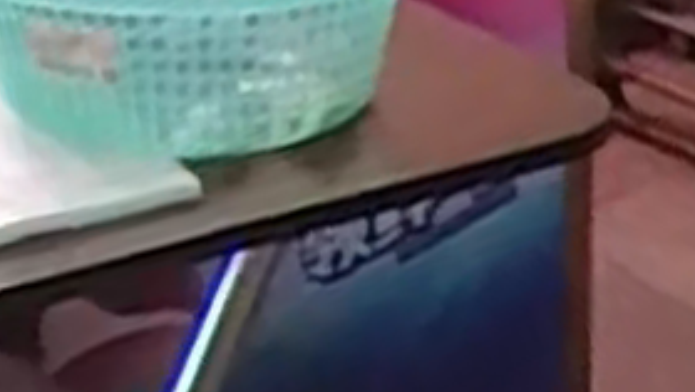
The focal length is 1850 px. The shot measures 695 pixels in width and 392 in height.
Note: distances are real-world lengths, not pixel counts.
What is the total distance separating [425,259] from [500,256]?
75 mm

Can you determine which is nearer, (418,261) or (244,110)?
(244,110)

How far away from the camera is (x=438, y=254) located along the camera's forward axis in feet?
5.33

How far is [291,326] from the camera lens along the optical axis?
1.61 metres

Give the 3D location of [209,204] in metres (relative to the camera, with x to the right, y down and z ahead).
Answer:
(-0.063, 0.004, 0.848)

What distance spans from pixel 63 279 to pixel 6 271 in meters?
0.03

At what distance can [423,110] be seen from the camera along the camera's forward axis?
0.91 meters

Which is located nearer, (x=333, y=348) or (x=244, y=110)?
(x=244, y=110)

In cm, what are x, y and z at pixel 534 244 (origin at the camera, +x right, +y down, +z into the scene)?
(16.6, 4.3, 165.3)

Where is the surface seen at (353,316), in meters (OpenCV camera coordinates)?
(0.005, 0.106, 1.628)

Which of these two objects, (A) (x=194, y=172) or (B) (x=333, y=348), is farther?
(B) (x=333, y=348)

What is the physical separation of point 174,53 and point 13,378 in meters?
0.71

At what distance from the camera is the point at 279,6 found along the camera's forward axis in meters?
0.83

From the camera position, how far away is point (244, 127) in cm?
86.7

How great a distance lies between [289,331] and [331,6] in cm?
78.5

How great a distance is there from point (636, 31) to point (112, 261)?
1.82 metres

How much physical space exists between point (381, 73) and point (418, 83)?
36mm

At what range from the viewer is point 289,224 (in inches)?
31.56

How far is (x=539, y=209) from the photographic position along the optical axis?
1.63m

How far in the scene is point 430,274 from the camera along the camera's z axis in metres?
1.64

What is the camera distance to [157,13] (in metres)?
0.80
